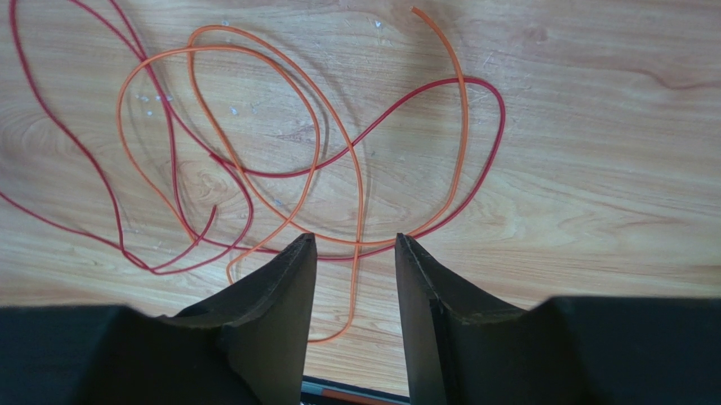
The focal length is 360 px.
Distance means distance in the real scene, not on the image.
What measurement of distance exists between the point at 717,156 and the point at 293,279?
0.188m

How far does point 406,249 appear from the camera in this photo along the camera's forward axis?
4.75 inches

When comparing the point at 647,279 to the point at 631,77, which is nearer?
the point at 631,77

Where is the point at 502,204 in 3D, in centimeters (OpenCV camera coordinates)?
(7.5, 0.2, 18.5)

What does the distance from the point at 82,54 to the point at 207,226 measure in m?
0.109

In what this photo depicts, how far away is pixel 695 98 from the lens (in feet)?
0.482

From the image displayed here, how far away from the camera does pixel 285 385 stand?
8.8 centimetres

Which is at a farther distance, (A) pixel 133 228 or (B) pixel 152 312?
(B) pixel 152 312

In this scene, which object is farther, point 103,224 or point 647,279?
point 103,224

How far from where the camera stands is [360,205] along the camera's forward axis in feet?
0.647

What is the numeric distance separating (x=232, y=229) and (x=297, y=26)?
125mm

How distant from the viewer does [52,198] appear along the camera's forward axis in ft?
0.773

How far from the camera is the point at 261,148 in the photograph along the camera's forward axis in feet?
0.630

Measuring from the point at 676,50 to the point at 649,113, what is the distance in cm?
2.5

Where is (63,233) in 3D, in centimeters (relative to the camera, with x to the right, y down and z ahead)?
(-20.4, 2.2, 25.1)

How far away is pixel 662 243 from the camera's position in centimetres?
18.1

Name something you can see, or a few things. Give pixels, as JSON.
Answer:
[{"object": "red cable", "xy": [502, 113]}, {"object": "orange strand", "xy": [465, 101]}]

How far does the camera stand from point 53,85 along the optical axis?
0.632 ft
